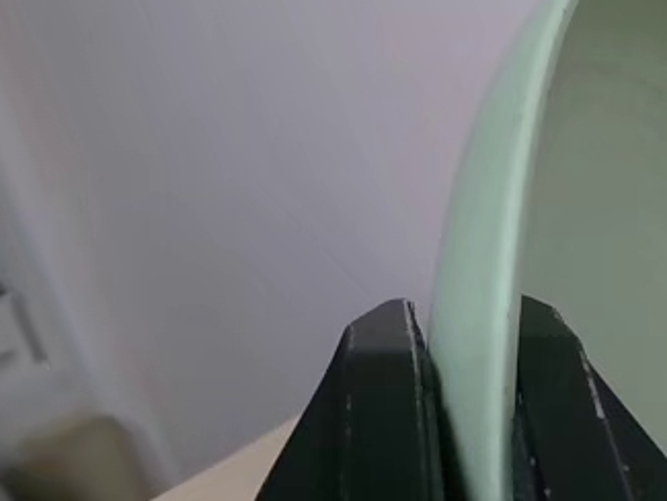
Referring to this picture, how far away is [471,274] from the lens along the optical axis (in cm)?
7.5

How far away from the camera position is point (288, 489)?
64mm

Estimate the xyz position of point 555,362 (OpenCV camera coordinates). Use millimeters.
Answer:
(20, 10, 71)

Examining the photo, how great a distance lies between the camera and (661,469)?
6.4cm

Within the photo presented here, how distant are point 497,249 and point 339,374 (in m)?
0.018

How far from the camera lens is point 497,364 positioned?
6.8 cm

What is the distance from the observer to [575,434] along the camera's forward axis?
65 millimetres

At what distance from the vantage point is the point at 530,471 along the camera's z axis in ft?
0.207

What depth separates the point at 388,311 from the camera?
83 mm

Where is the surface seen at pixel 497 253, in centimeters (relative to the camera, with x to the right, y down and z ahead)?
(1.5, 0.0, 7.2)

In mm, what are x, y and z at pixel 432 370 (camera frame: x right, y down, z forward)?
(9, 11, 73)

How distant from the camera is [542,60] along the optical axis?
8.4 cm

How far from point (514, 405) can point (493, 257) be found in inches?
0.53

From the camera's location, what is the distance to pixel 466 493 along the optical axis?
2.62 inches
